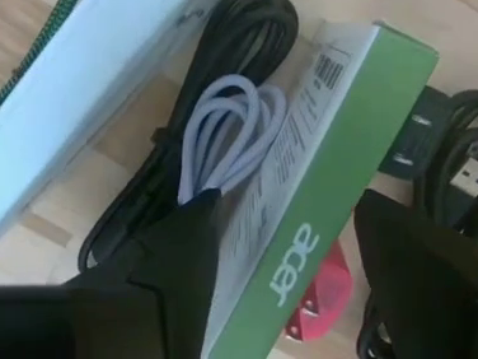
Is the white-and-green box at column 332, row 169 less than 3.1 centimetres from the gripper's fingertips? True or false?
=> true
